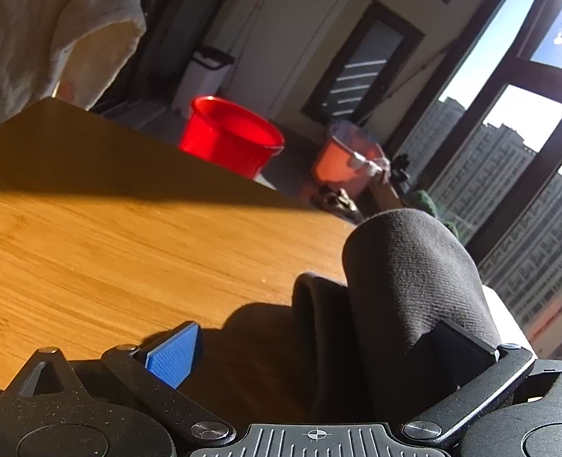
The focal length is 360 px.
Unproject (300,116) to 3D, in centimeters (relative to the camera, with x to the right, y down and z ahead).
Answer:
(12.4, -77.5, 243.3)

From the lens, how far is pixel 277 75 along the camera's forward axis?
2278 mm

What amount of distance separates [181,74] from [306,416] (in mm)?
2277

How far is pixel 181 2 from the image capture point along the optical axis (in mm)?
1439

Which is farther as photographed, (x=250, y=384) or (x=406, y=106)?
(x=406, y=106)

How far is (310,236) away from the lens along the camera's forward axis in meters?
0.293

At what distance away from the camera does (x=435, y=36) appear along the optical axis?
80.83 inches

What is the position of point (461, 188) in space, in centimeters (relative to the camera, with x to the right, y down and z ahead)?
(88.8, -20.7, 162.7)

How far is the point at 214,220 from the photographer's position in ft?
0.798

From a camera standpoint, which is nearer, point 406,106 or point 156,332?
point 156,332

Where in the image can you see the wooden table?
[73, 234]

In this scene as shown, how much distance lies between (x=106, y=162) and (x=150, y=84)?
1.923m

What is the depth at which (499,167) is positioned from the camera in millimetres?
1424

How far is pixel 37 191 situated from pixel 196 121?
3.346 feet

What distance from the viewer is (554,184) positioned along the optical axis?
1.043 meters

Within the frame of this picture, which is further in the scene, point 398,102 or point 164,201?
point 398,102

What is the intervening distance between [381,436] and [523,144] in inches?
66.37

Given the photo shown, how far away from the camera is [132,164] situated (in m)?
0.245

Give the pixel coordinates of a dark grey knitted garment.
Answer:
(411, 282)
